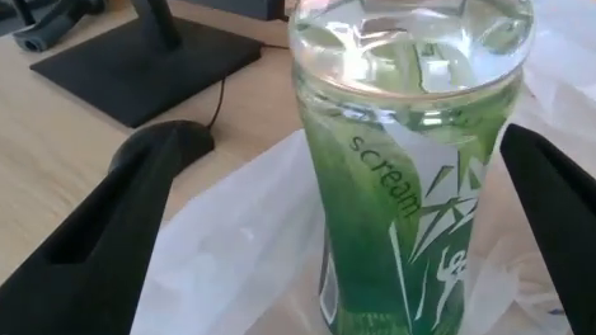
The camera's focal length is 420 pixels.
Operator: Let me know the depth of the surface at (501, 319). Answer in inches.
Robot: 7.0 in
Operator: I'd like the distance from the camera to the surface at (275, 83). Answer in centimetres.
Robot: 37.2 cm
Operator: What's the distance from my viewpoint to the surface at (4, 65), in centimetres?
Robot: 46.8 cm
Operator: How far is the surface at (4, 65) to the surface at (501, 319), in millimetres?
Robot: 536 mm
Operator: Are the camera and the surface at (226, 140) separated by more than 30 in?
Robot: no
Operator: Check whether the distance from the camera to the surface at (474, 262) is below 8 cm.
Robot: no
